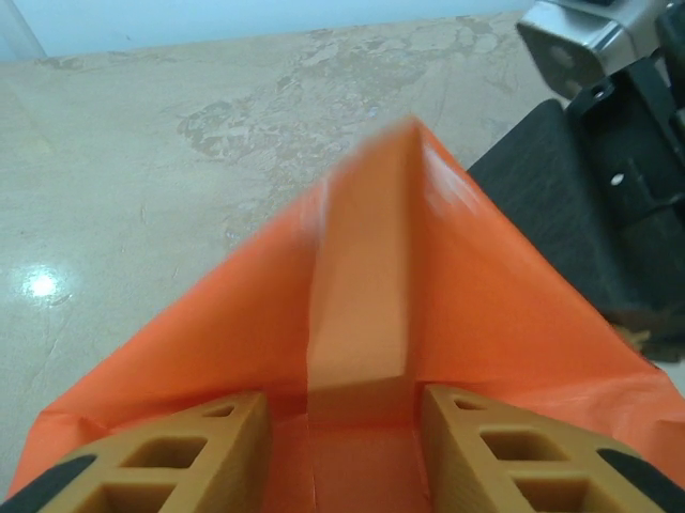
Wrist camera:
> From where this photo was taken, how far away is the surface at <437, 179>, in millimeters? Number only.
85
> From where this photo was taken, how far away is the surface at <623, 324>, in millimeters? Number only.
86
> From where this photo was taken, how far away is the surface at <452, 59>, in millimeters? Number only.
433
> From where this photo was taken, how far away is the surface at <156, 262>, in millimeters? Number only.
295
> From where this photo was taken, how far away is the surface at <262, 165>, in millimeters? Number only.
348
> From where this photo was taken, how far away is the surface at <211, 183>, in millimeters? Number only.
337
